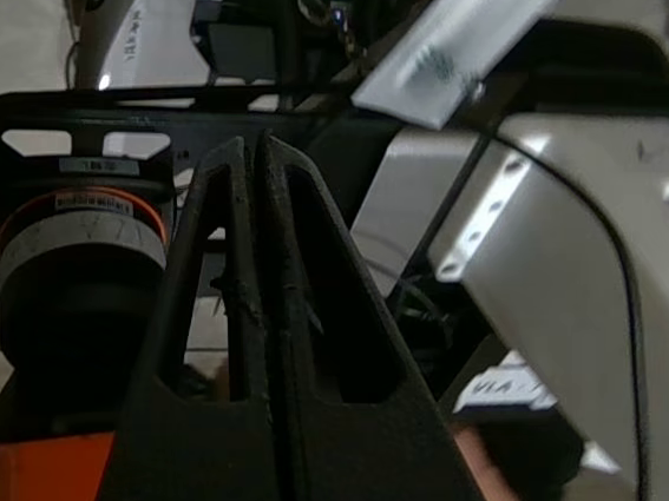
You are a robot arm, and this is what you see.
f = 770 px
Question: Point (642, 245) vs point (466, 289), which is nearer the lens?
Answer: point (642, 245)

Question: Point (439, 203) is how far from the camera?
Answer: 0.466 meters

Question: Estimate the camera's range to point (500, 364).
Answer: 0.607 meters

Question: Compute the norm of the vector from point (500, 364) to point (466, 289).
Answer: 0.086 meters

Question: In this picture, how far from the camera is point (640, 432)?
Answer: 0.397 meters

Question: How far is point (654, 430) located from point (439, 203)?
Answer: 0.158 meters

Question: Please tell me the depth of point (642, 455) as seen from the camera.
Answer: 0.399 meters

